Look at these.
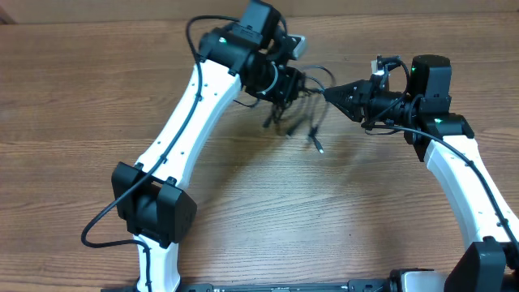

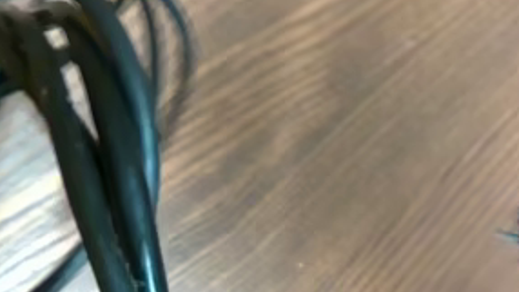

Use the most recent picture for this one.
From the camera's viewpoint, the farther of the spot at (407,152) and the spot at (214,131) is the spot at (407,152).
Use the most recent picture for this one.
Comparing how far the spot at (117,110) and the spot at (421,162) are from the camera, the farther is the spot at (421,162).
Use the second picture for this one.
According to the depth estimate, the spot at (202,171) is 33.5 cm from the camera.
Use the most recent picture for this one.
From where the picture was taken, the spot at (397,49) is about 42.4 cm away.
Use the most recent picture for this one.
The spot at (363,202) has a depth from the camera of 40.8 cm.
